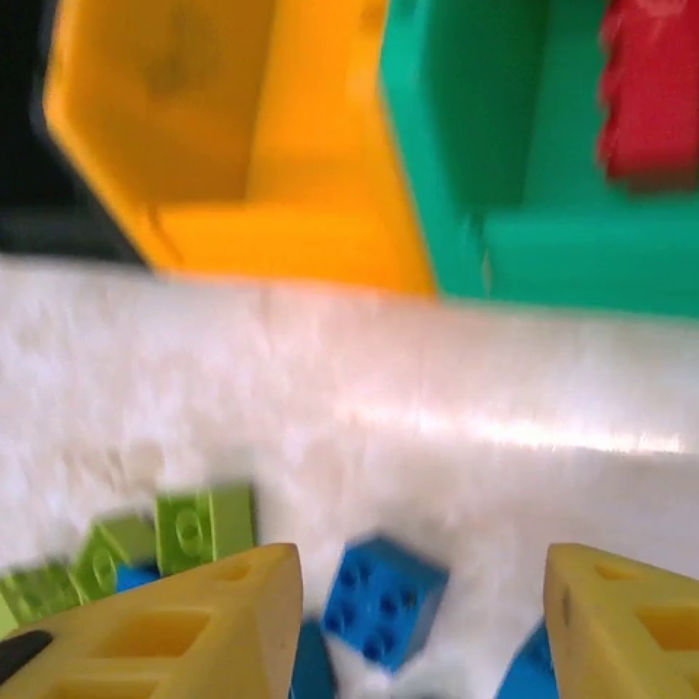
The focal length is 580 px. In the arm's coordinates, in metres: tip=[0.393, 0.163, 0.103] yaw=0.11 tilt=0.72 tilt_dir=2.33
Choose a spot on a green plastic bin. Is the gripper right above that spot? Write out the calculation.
Green plastic bin: pixel (638, 270)
Where the gripper would land: (564, 496)
Error right in the image: about 0.030 m
Error up in the image: about 0.059 m
Image right, in the arm's axes = (cos(yaw), sin(yaw)) = (cos(0.11), sin(0.11)) = (0.994, 0.110)
Image up, in the arm's axes = (-sin(yaw), cos(yaw)) = (-0.110, 0.994)
Move = error right * image right + error up * image up = 0.030 * (0.994, 0.110) + 0.059 * (-0.110, 0.994) = (0.023, 0.062) m
Goal = tip + move = (0.393, 0.163) + (0.023, 0.062) = (0.416, 0.225) m
Length of the move = sqrt(0.023^2 + 0.062^2) = 0.066 m
Lined up (within 0.02 m)? 0.066 >= 0.02, so no
